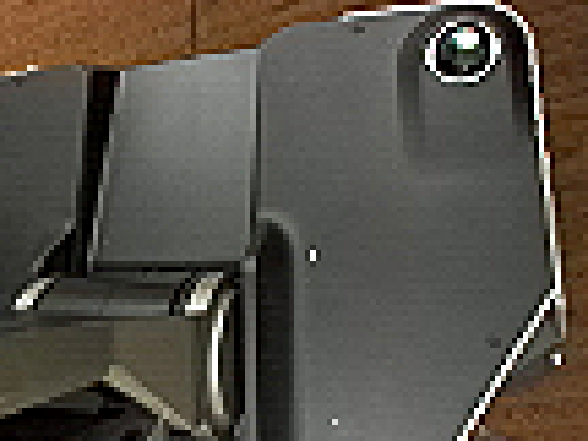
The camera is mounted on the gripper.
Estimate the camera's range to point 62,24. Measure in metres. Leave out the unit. 0.829
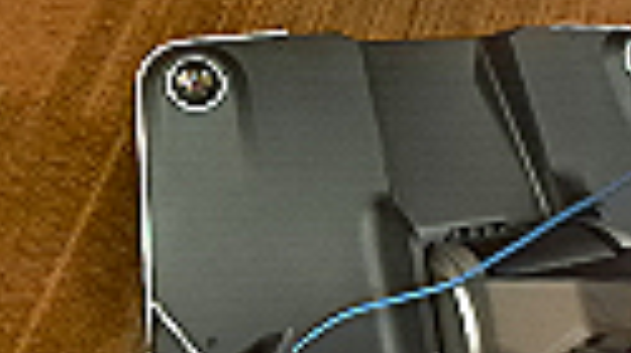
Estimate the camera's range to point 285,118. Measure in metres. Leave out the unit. 0.457
